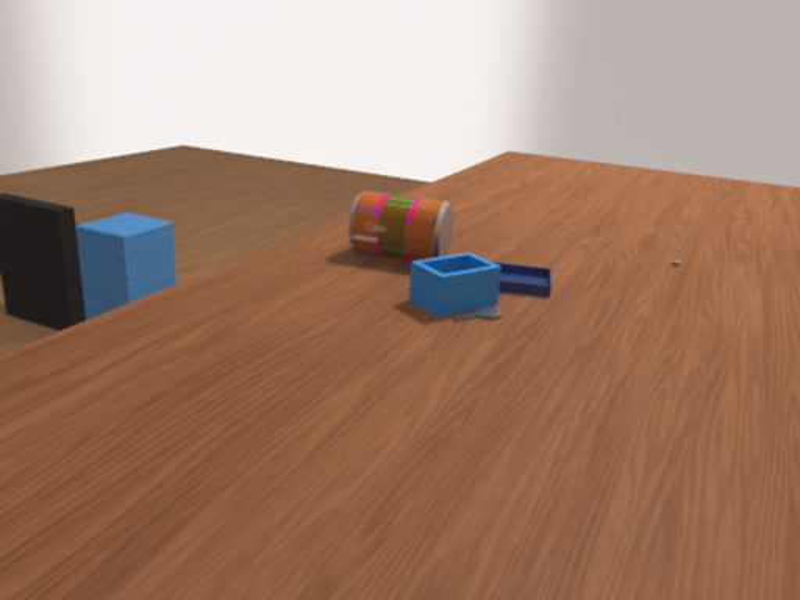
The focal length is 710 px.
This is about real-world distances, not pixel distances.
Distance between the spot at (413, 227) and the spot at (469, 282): 13.9 cm
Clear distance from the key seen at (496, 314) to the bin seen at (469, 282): 0.5 cm
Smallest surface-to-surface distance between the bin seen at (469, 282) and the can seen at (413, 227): 6.1 cm
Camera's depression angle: 21°
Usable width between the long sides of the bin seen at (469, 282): 3.9 cm
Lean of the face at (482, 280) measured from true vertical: 0°
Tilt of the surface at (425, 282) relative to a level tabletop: 90°
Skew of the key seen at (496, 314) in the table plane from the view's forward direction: 62°
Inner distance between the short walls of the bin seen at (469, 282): 6.2 cm
